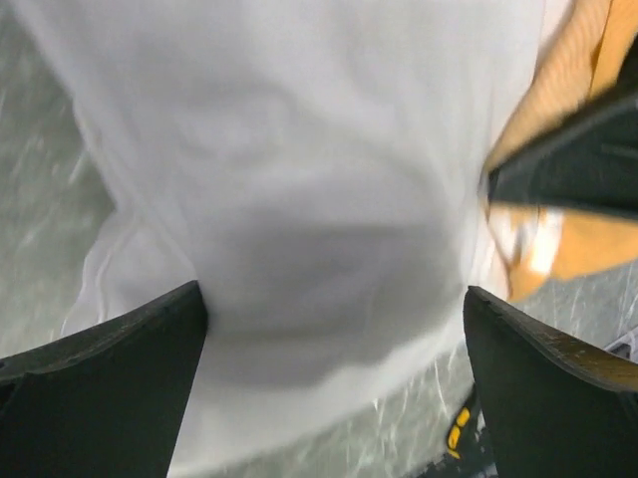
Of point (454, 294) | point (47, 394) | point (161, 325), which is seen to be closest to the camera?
point (47, 394)

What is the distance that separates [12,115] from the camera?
25.7 centimetres

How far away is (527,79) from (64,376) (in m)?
0.150

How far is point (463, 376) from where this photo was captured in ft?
1.551

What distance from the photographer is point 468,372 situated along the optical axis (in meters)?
0.477

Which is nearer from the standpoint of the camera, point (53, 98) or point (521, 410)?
point (521, 410)

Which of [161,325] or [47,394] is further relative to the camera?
[161,325]

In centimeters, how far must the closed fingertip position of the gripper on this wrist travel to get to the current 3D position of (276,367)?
3.9

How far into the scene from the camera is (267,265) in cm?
14.7

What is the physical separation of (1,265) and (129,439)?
221mm

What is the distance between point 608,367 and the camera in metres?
0.075

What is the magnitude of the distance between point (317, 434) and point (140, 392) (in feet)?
1.062

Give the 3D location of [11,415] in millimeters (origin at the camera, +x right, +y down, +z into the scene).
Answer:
(-45, 26, 67)

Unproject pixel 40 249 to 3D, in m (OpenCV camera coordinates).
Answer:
(-0.168, 0.006, 0.273)

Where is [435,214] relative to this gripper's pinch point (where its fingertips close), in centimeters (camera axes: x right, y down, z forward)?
(3.5, -2.7, 0.0)

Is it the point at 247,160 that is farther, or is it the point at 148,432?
the point at 247,160

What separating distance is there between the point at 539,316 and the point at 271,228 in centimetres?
49.3

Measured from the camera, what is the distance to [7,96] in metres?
0.254

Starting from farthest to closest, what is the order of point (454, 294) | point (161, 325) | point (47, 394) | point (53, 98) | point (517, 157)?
point (53, 98), point (454, 294), point (517, 157), point (161, 325), point (47, 394)

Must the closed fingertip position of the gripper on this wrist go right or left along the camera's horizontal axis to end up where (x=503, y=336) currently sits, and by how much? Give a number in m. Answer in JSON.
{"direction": "right", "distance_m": 0.041}

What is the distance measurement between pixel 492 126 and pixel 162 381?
5.08 inches

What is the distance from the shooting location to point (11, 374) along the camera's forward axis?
0.078 m

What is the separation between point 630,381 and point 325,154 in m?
0.101

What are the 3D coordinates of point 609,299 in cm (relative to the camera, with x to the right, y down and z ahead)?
(43.1, 8.9, 60.0)

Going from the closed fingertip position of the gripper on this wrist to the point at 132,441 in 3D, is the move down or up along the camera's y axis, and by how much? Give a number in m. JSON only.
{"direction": "down", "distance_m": 0.028}

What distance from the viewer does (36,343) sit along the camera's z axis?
280 millimetres

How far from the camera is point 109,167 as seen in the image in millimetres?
279
